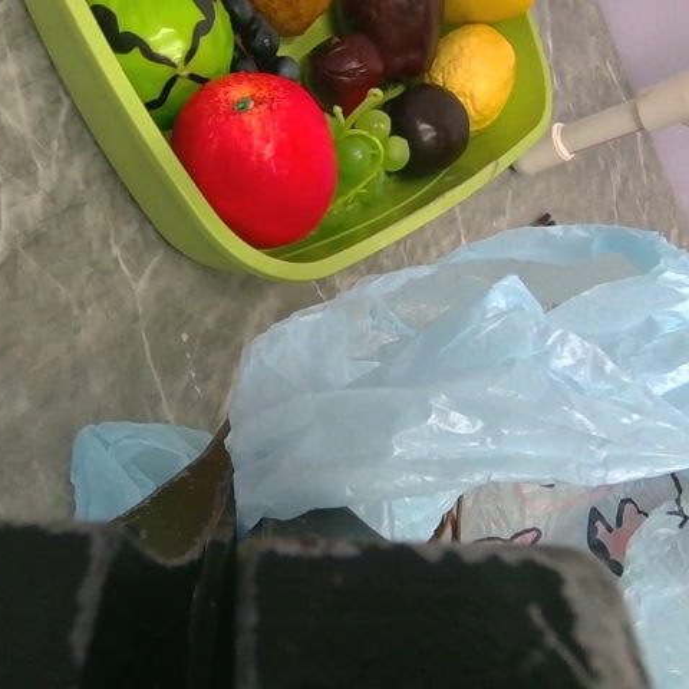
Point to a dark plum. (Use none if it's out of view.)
<431, 122>
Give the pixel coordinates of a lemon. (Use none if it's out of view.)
<477, 65>
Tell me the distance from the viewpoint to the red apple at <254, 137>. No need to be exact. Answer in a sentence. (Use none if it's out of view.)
I'd say 26 cm.
